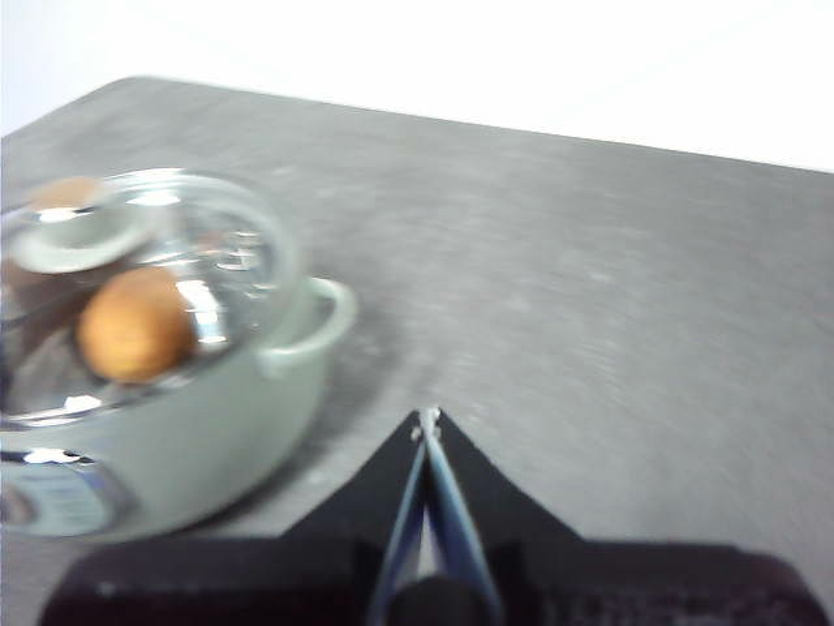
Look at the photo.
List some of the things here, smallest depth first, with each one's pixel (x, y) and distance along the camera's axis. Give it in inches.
1. orange round fruit: [137, 327], 15.0 in
2. glass pot lid: [119, 290], 15.5 in

